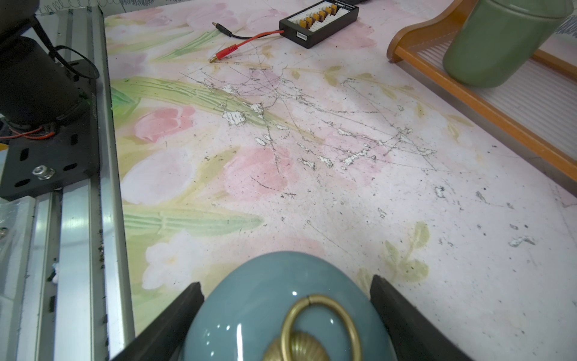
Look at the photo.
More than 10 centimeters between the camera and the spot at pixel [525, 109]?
yes

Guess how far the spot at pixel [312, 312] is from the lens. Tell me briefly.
It's 6.5 centimeters away.

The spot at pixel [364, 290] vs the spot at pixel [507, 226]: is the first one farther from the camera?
no

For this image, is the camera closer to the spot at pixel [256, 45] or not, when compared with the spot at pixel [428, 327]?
no

